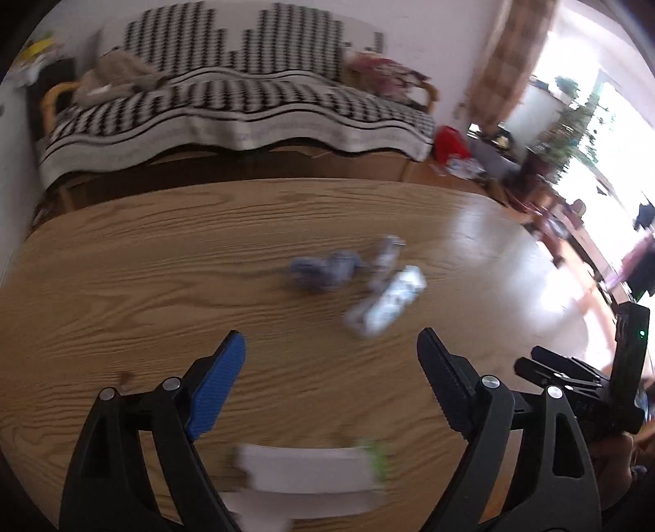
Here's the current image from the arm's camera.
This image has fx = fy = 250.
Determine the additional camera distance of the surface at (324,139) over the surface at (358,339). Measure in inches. roughly 23.2 inches
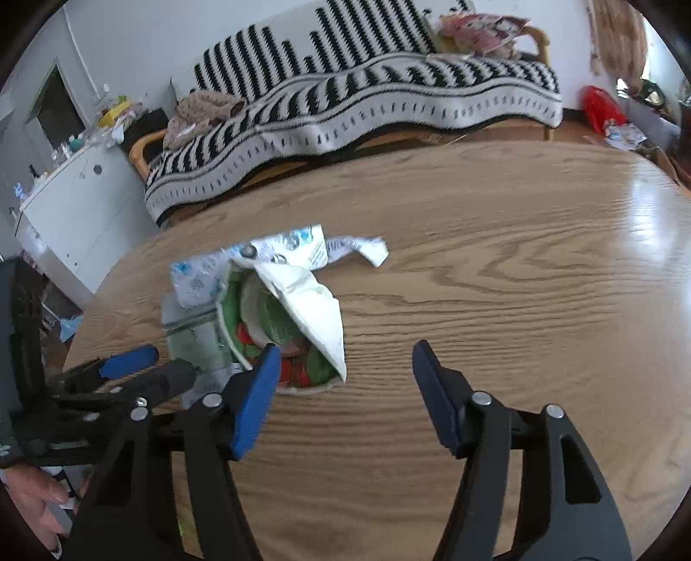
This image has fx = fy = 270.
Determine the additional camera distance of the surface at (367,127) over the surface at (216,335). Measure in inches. roughly 20.5 inches
